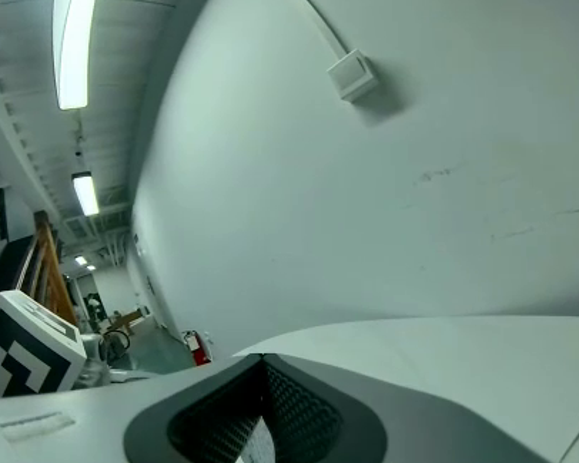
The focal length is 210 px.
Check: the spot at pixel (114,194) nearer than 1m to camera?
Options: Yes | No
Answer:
No
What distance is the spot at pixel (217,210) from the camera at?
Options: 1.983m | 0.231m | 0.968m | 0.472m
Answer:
0.968m
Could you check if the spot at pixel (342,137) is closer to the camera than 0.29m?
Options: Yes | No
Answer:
No
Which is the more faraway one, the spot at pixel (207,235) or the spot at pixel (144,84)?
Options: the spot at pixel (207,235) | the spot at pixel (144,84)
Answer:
the spot at pixel (144,84)
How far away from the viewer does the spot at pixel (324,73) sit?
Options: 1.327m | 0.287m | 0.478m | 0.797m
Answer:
0.478m
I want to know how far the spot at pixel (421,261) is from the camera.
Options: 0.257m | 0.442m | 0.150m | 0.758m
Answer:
0.442m
